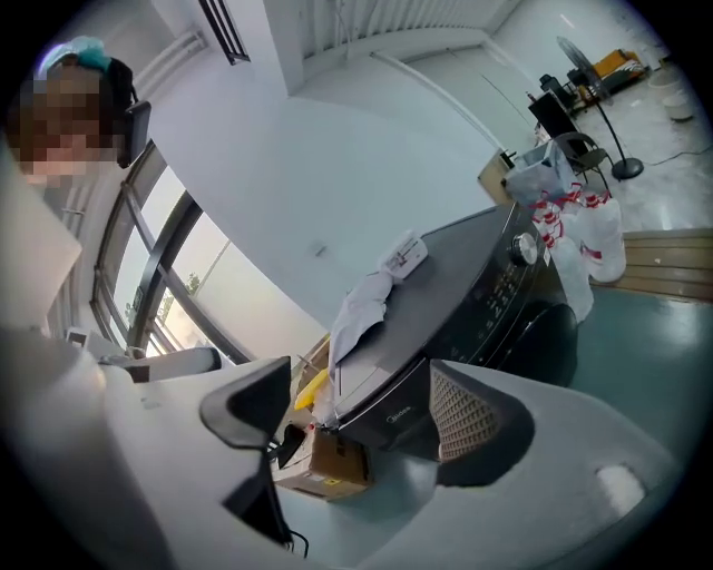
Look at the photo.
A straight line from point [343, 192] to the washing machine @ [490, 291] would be 104.5cm long.
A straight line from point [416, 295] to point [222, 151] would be 171.8cm long.
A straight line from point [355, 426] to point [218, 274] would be 170.4cm long.
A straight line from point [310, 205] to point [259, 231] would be 38.9cm long.
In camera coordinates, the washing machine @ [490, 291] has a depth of 24.2cm.
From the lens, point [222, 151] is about 94.9cm away.
